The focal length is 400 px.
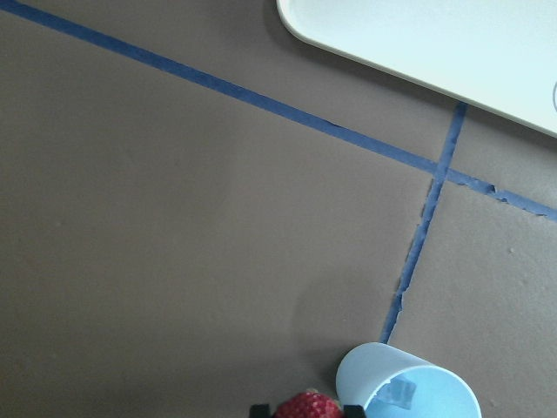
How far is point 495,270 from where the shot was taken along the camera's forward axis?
1.093 feet

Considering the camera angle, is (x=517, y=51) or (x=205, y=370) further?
(x=517, y=51)

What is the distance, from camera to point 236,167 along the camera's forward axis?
1.005 feet

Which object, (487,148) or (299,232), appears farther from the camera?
(487,148)

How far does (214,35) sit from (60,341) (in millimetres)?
250

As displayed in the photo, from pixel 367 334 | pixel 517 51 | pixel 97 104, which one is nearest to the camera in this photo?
pixel 97 104

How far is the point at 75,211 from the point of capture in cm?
29.0

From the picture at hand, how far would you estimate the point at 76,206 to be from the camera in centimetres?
29.0

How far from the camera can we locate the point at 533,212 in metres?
0.339

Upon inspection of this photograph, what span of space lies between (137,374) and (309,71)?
26.0cm

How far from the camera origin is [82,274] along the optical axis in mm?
290

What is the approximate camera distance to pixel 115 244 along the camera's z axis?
0.294 metres

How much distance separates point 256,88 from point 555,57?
260 mm

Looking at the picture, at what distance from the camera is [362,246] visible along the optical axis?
0.318 metres

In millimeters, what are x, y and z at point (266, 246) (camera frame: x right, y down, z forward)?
(-9, 26, 308)

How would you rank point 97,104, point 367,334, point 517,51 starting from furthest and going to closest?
1. point 517,51
2. point 367,334
3. point 97,104

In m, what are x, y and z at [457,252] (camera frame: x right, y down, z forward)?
(0.145, 0.033, 0.329)

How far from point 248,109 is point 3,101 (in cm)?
17.3

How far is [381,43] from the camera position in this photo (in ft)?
1.054

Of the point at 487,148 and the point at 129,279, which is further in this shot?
the point at 487,148

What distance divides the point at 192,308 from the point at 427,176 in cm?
21.1

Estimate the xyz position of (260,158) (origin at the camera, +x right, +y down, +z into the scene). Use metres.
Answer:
(-0.014, -0.040, 0.309)

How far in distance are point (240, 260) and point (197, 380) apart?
93mm
